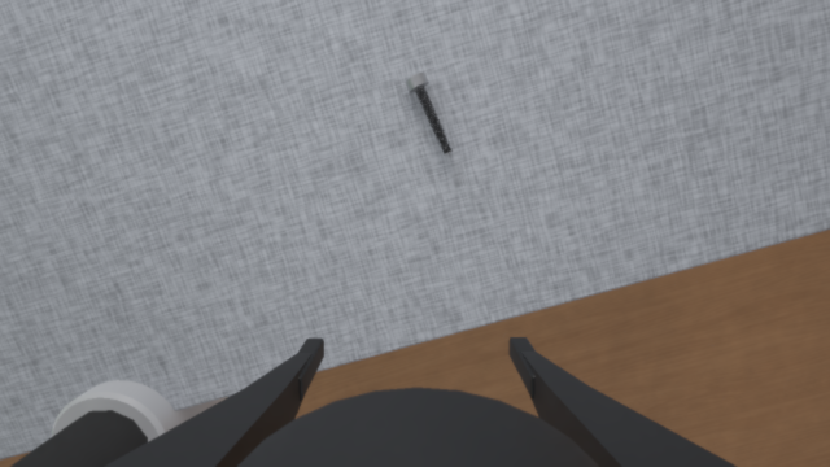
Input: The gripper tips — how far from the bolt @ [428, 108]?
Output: ~0.169 meters
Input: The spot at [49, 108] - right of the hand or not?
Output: no
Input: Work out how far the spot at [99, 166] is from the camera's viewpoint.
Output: ~0.290 meters
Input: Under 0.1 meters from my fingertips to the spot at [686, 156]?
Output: no
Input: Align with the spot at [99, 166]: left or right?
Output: left
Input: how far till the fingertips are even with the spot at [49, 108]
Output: ~0.133 meters
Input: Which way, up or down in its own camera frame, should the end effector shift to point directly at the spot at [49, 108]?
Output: up
